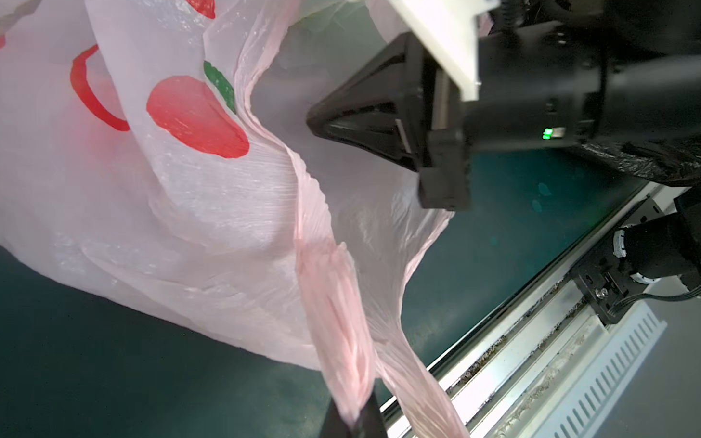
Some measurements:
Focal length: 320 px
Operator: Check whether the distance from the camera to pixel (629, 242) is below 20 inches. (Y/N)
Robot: Y
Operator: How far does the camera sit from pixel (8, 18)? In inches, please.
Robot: 9.2 inches
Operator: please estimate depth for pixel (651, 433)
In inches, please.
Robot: 12.9 inches
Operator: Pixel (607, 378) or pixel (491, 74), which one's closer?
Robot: pixel (491, 74)
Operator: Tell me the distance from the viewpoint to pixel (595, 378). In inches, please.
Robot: 13.1 inches
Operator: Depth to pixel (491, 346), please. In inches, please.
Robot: 12.4 inches
